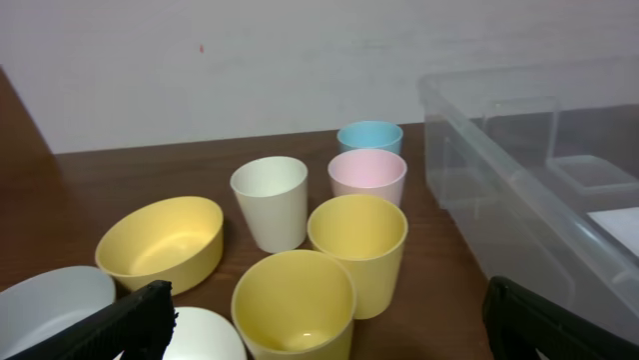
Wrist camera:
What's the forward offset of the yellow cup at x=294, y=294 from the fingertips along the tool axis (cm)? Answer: 11.0 cm in the pointing direction.
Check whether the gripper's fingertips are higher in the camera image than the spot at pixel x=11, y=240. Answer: No.
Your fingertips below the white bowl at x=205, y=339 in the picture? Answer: No.
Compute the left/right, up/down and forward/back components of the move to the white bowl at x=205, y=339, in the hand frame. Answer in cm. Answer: You'd move 8.7 cm to the left, 13.9 cm down and 9.2 cm forward.
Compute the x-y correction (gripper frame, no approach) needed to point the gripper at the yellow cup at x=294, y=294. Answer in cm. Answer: The alignment correction needed for the yellow cup at x=294, y=294 in the tool frame is 2.1 cm to the left and 11.1 cm down.
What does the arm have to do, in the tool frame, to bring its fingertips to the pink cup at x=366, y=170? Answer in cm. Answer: Using the gripper's own axes, the move from the fingertips to the pink cup at x=366, y=170 is 4.9 cm to the right, 7.4 cm down and 25.4 cm forward.
